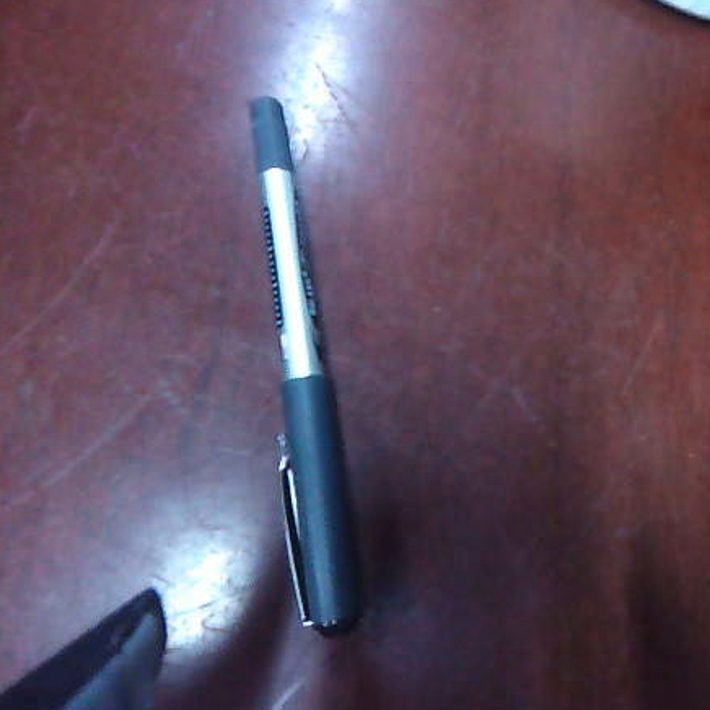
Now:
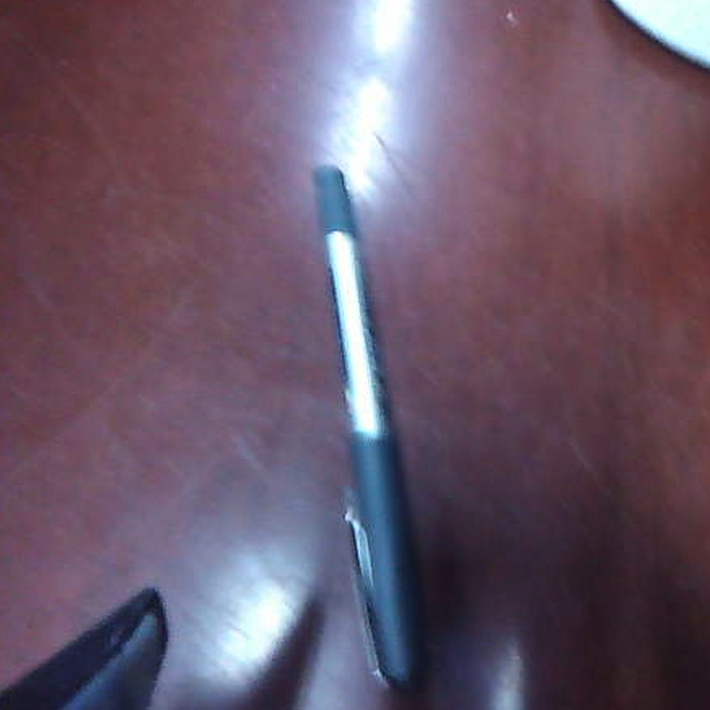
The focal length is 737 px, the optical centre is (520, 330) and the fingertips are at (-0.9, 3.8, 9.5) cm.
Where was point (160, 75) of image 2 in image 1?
out of view
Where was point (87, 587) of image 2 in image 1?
out of view
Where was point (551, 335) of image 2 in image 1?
[498, 283]
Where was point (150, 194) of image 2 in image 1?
[70, 121]
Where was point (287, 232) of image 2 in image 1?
[220, 165]
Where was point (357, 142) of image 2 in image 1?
[298, 75]
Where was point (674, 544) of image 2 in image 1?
[616, 493]
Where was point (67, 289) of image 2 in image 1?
out of view
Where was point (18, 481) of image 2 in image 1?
out of view
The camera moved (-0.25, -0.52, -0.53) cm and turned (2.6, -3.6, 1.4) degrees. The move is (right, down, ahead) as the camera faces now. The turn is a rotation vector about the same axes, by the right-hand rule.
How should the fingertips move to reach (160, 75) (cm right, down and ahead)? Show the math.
Same point in image 1: out of view, so can't triangulate
Depth by eye ≈ 22.5 cm
Right of the camera = (x - centre x) × depth / focal length = (160 - 520) × 22.5 / 737 = -11.0 cm
Down from the camera = (y - centre y) × depth / focal length = (75 - 330) × 22.5 / 737 = -7.8 cm
Offset = (right, down, depth) - fingertips = (-11.0, -7.8, 22.5) - (-0.9, 3.8, 9.5) = (-10.1, -11.6, 13.0) cm
Would the fingertips close on that exact spot? no
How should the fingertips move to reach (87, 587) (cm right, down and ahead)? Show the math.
Same point in image 1: out of view, so can't triangulate
Depth by eye ≈ 17.5 cm
Right of the camera = (x - centre x) × depth / focal length = (87 - 520) × 17.5 / 737 = -10.3 cm
Down from the camera = (y - centre y) × depth / focal length = (587 - 330) × 17.5 / 737 = 6.1 cm
Offset = (right, down, depth) - fingertips = (-10.3, 6.1, 17.5) - (-0.9, 3.8, 9.5) = (-9.4, 2.3, 8.0) cm
Would the fingertips close on that exact spot? no
